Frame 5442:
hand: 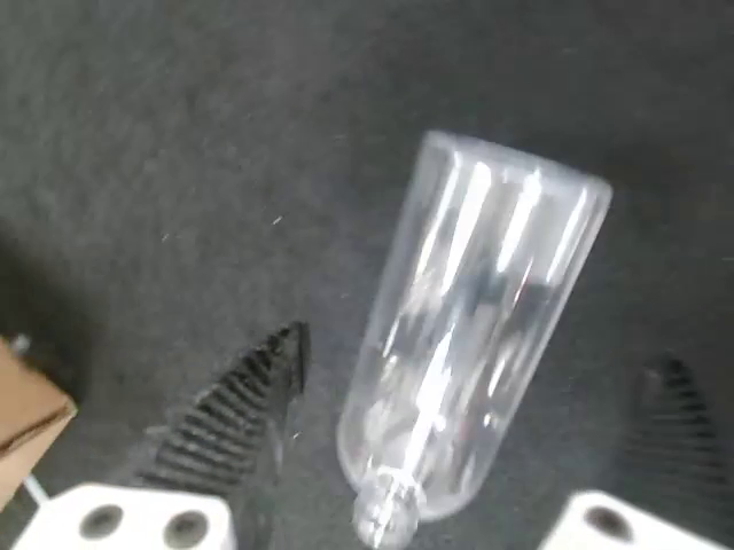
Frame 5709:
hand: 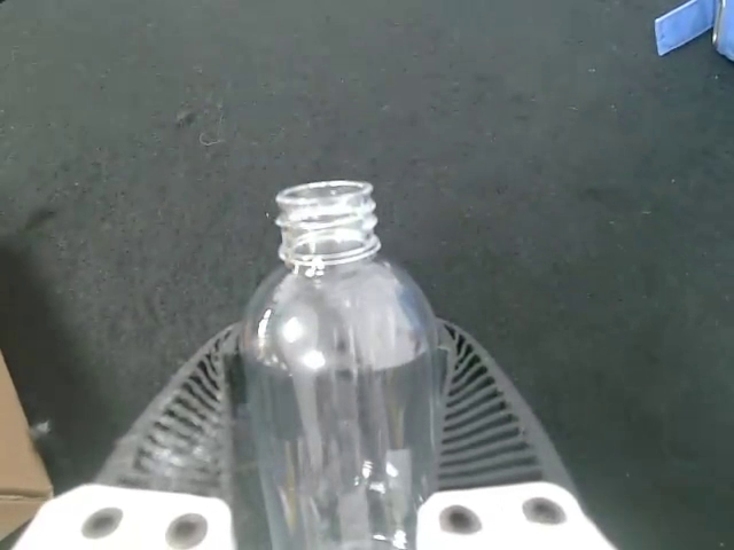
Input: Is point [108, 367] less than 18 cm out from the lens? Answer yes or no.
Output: No
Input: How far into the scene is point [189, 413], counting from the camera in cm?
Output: 10.0 cm
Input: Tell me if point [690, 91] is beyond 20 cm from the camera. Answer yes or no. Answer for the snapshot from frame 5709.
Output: Yes
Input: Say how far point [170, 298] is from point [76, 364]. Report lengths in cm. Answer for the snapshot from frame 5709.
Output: 5.1 cm
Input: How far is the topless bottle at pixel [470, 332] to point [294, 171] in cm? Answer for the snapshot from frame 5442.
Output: 7.6 cm
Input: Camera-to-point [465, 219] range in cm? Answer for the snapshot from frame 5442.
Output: 15.5 cm
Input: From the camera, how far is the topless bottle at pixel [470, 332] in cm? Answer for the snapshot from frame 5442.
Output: 16.1 cm
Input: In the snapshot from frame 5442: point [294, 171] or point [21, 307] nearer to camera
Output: Point [294, 171]
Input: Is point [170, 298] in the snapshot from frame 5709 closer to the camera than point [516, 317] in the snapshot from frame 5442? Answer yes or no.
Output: No
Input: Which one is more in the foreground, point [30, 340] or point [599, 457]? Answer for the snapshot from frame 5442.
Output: Point [599, 457]
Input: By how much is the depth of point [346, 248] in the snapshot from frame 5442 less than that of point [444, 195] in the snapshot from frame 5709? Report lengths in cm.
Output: 7.7 cm
